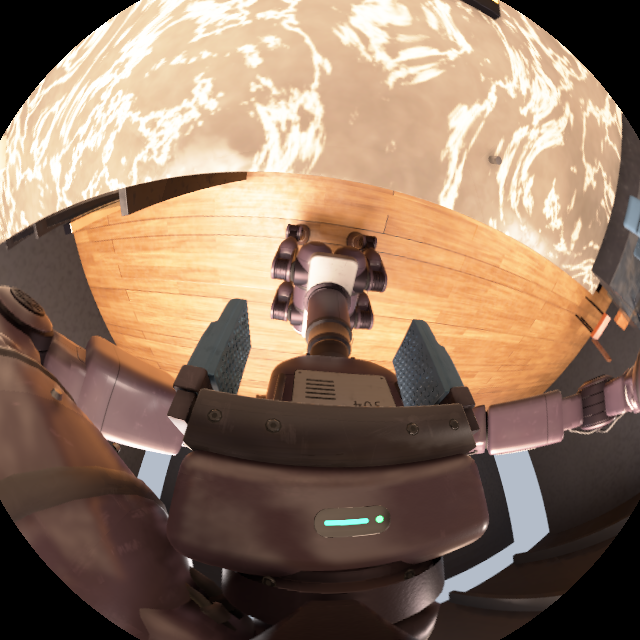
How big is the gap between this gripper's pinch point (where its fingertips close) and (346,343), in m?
0.556

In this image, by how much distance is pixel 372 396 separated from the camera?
0.410 metres

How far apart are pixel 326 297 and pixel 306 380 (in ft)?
1.418

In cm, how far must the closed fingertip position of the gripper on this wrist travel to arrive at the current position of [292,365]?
36.0

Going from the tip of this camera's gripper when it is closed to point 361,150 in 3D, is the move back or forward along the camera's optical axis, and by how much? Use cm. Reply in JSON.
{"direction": "forward", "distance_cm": 13.5}

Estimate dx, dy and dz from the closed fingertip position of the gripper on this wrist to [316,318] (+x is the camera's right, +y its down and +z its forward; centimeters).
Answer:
(-1.7, -1.3, 59.8)

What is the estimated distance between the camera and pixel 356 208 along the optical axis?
121.1cm

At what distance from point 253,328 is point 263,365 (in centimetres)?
48.1

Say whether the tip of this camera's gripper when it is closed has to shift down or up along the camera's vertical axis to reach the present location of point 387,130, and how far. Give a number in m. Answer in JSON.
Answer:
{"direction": "up", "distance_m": 0.300}

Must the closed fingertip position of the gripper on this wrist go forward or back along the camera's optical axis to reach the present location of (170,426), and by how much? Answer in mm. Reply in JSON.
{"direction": "forward", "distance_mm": 92}

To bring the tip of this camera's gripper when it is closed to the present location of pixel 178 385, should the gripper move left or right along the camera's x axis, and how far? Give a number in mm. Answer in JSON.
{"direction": "left", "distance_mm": 56}

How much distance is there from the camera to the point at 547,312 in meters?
1.653

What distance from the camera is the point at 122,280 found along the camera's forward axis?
146.8 centimetres

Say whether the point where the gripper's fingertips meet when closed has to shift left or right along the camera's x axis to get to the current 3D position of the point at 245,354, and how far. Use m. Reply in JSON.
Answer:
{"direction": "left", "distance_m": 0.048}

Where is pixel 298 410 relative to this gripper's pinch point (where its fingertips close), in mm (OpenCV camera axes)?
(-12, 19, -69)

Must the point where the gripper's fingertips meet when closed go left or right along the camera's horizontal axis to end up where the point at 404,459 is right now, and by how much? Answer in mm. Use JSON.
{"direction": "right", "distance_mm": 19}

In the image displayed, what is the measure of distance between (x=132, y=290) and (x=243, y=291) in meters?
1.190

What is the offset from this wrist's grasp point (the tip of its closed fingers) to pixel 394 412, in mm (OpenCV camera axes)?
(19, 22, -66)

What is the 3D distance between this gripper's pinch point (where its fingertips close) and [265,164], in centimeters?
30.6

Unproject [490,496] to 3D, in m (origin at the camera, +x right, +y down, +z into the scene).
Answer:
(4.424, 4.579, 3.169)
